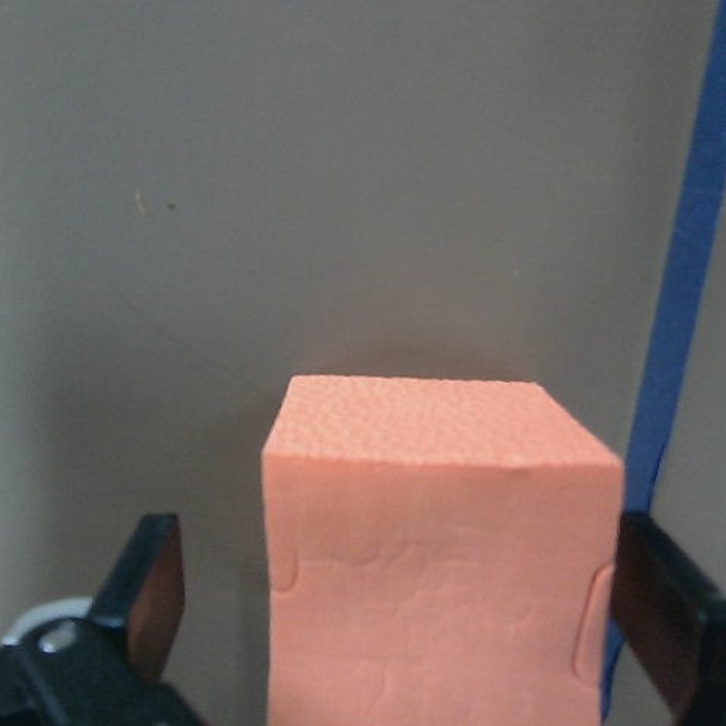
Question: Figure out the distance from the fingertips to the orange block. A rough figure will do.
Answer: 2 in

